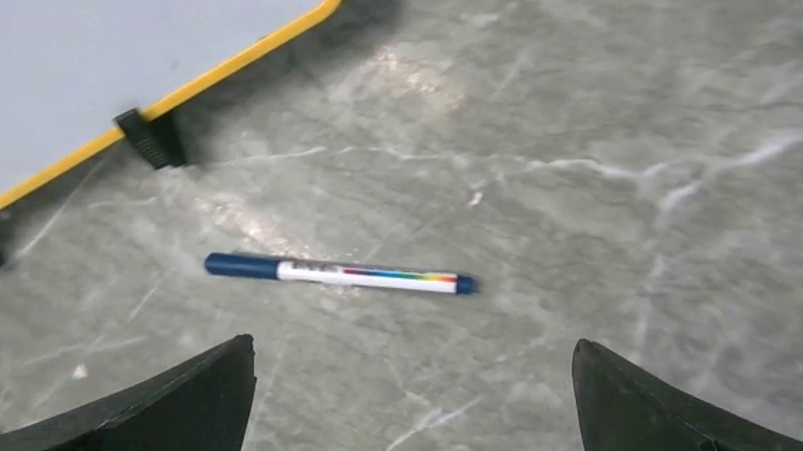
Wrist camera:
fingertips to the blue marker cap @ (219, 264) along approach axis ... 11.5 centimeters
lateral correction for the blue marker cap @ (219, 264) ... left
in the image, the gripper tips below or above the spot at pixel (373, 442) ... above
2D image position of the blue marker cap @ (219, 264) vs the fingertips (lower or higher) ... higher
